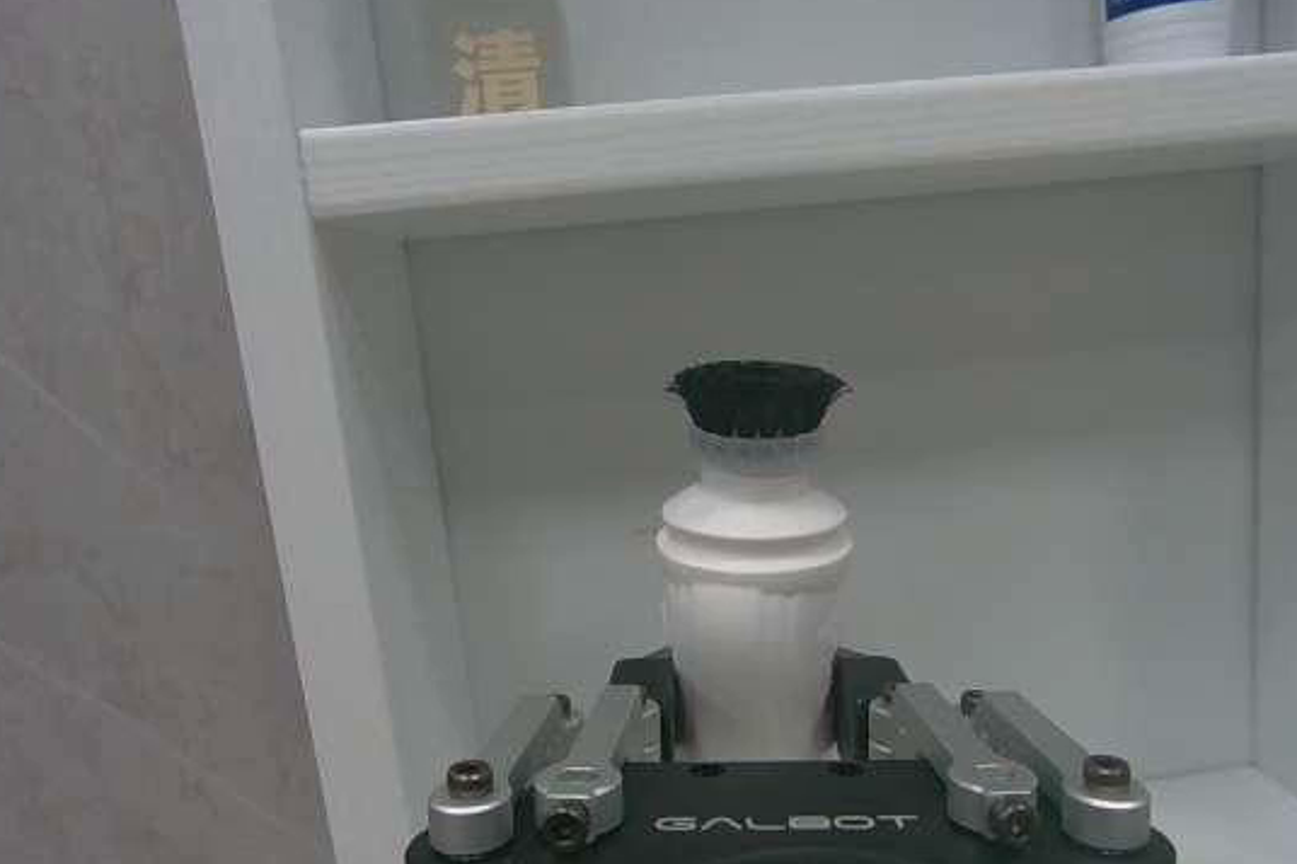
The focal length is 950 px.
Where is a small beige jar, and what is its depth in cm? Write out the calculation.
Position in the image: (497, 64)
Endpoints: (423, 34), (562, 22)
Span in the image = √((562 − 423)² + (34 − 22)²) = 140 px
Physical span ≈ 3.1 cm
Distance from the camera = focal length × physical span ÷ span in the image = 950 × 3.1 ÷ 140 = 21.0 cm
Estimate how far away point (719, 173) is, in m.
0.185
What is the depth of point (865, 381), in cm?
27.3
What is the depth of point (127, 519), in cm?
27.3
